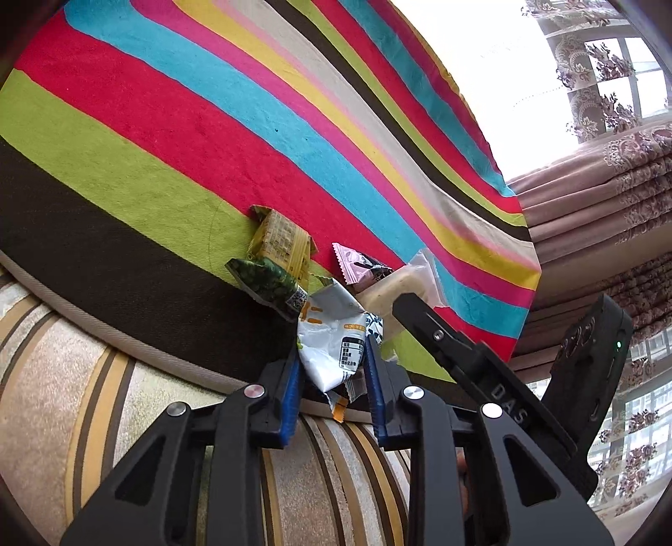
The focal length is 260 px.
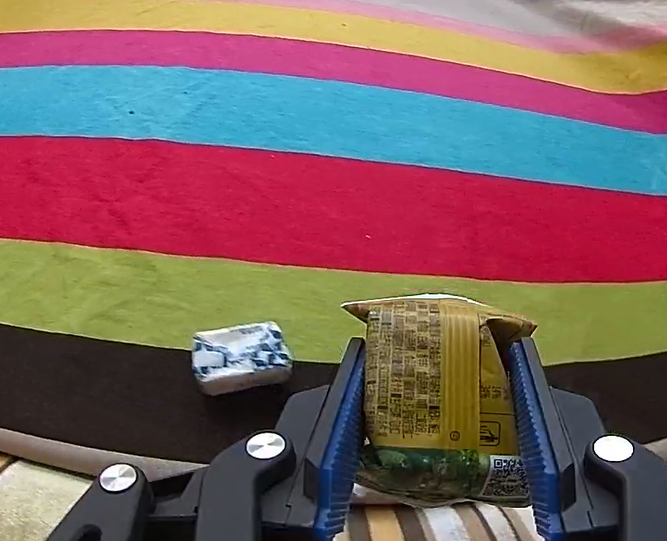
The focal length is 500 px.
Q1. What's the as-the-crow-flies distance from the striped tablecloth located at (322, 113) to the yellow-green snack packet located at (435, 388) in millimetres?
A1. 205 mm

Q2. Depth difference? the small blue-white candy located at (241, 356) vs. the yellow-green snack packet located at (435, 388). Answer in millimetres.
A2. 73 mm

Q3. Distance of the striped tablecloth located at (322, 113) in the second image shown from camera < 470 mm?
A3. Yes

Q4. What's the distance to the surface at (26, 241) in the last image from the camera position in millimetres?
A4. 210 mm

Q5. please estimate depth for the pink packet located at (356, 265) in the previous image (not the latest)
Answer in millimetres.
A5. 183 mm

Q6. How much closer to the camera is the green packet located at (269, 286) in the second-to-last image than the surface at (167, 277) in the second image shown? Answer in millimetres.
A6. 86 mm

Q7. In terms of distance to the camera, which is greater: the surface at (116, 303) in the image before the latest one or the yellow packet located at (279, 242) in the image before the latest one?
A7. The yellow packet located at (279, 242) in the image before the latest one

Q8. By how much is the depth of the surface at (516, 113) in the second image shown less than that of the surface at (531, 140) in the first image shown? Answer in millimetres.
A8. 187 mm

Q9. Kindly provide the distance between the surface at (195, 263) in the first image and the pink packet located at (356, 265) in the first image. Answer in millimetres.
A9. 108 mm

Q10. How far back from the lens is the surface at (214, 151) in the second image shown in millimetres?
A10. 250 mm

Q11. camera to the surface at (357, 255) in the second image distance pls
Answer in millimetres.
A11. 226 mm

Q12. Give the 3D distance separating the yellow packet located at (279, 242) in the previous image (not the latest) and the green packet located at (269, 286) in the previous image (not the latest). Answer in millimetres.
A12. 23 mm

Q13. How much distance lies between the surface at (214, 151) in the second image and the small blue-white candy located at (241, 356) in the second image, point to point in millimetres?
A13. 119 mm

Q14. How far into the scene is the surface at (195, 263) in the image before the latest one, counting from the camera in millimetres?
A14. 115 mm

